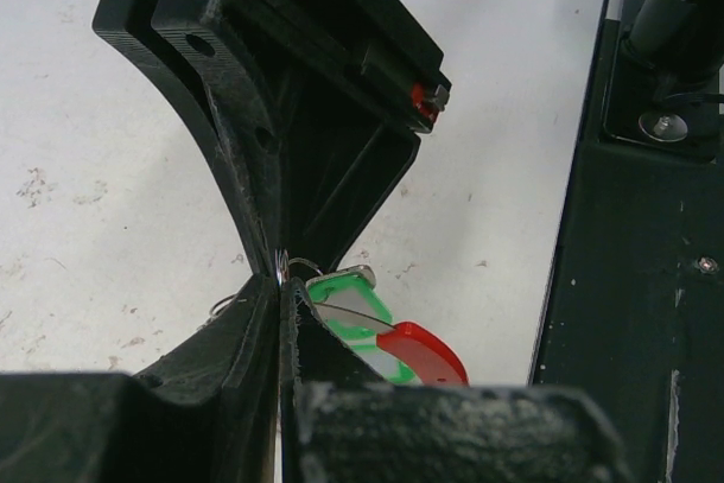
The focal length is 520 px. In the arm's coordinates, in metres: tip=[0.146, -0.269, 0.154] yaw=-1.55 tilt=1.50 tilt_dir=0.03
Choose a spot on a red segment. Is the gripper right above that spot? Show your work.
Red segment: pixel (408, 341)
Where the gripper would land: (306, 421)
Gap right in the picture ≈ 0.041 m
Gap up in the picture ≈ -0.004 m
Picture right, in the arm's axes = (cos(yaw), sin(yaw)) = (cos(-1.55), sin(-1.55)) = (0.021, -1.000)
Picture up, in the arm's axes = (-sin(yaw), cos(yaw)) = (1.000, 0.021)
Move = gap right * picture right + gap up * picture up = 0.041 * (0.021, -1.000) + (-0.004) * (1.000, 0.021) = (-0.003, -0.041) m
Goal = tip + move = (0.146, -0.269) + (-0.003, -0.041) = (0.143, -0.310) m
Distance to move = sqrt((-0.003)^2 + (-0.041)^2) = 0.041 m
Lined up (within 0.02 m)? 0.041 >= 0.02, so no
